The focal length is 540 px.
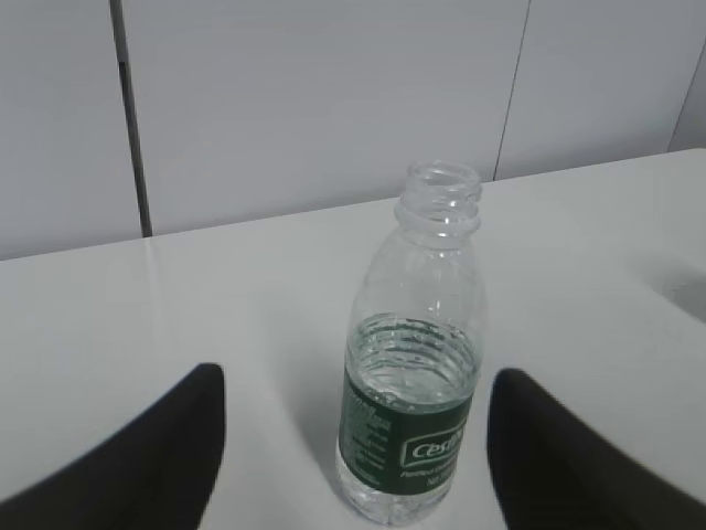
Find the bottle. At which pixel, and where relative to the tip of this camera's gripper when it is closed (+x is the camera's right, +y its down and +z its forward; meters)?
(413, 407), offset (0.022, 0.033, 0.098)

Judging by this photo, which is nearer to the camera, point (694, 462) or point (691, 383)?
point (694, 462)

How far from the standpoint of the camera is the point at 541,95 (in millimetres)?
635

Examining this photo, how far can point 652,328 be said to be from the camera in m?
0.41

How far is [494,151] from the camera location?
2.111 ft

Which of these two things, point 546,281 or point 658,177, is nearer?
point 546,281

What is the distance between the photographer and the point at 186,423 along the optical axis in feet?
0.30

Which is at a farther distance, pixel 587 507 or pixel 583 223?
pixel 583 223

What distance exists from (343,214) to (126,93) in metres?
0.22

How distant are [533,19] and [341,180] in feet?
0.87

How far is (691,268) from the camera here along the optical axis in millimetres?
490

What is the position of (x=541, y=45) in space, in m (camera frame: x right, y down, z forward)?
(0.206, -0.220, 0.598)

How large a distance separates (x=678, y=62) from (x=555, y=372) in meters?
0.58

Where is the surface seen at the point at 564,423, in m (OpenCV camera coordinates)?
(0.036, 0.030, 0.093)

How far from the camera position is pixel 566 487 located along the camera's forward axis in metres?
0.08

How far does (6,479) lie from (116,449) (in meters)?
0.24

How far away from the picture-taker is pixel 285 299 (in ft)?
1.35

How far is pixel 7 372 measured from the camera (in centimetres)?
32.9
